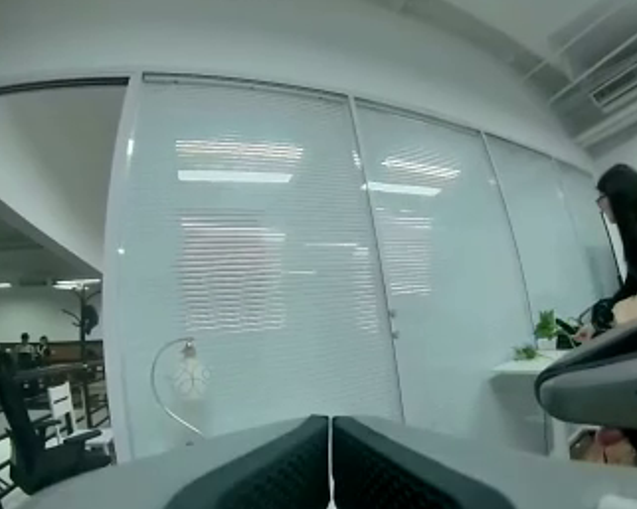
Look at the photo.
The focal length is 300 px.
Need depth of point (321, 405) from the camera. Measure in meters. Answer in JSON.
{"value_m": 1.044}
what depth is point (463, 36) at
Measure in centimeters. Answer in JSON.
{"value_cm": 214.9}
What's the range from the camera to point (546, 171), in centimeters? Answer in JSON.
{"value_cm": 209.6}
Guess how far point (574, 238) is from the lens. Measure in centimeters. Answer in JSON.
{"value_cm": 200.5}
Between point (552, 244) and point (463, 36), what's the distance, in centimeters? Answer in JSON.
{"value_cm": 191.4}
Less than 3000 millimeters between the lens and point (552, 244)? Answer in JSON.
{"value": true}
